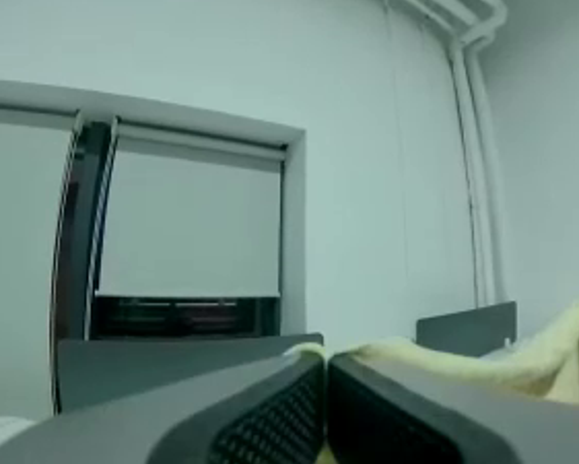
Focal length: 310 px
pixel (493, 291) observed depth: 1.5 meters
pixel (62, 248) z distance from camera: 1.0 meters
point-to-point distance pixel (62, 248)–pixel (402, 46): 1.9 meters
